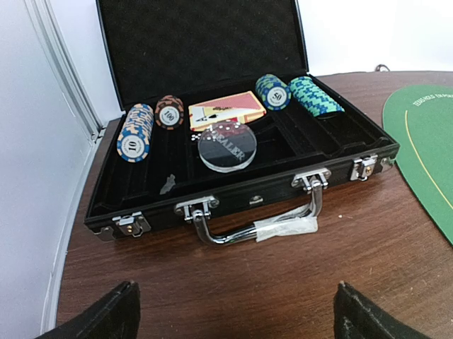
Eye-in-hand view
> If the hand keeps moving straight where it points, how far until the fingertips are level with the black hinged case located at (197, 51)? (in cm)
Looks like 29.6 centimetres.
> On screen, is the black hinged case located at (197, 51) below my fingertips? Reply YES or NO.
NO.
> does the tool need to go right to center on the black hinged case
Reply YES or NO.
NO
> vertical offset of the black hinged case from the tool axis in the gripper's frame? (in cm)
About 12.5 centimetres up.
